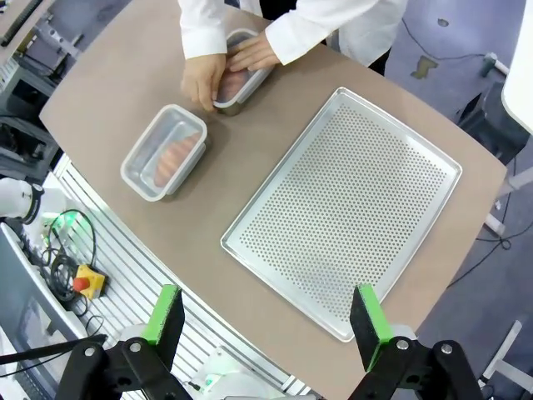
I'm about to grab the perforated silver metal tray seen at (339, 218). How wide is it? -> approx. 30.7 centimeters
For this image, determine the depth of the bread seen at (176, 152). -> approx. 58.9 centimeters
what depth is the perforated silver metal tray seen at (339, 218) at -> approx. 54.6 centimeters
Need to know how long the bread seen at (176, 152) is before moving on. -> approx. 11.9 centimeters
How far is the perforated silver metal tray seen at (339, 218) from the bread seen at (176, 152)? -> approx. 34.6 centimeters
